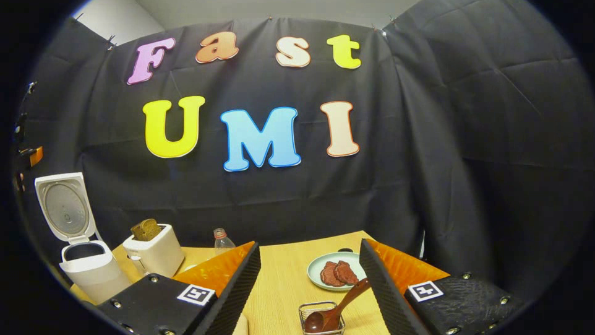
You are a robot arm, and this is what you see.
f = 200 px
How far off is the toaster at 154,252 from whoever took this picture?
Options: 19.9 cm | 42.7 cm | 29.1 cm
42.7 cm

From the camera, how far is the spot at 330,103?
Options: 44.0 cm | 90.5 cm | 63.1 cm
90.5 cm

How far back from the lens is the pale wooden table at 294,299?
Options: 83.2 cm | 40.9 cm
40.9 cm

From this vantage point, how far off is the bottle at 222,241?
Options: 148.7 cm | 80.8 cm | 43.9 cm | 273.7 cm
43.9 cm

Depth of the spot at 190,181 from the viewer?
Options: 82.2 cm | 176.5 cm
82.2 cm

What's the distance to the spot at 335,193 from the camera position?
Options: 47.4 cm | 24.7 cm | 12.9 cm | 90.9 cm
90.9 cm

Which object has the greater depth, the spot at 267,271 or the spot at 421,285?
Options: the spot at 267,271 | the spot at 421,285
the spot at 267,271

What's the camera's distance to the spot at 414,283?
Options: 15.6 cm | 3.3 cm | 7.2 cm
7.2 cm

